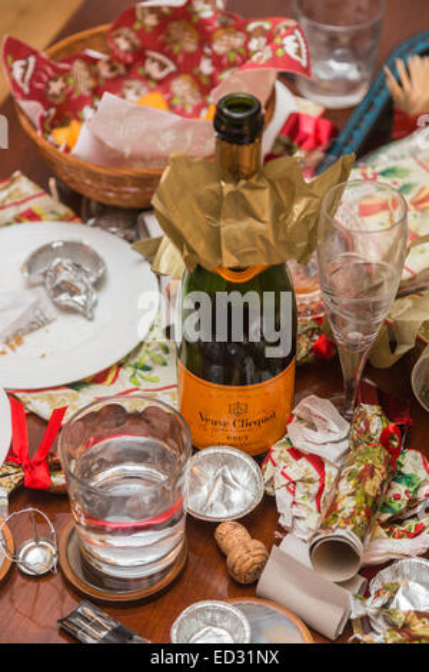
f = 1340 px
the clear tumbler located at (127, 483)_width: 8.3 centimetres
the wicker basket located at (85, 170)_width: 20.9 centimetres
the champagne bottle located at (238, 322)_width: 8.5 centimetres
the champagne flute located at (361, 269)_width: 5.8 centimetres
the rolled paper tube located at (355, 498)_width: 3.2 centimetres
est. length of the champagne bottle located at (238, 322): 26.2 centimetres
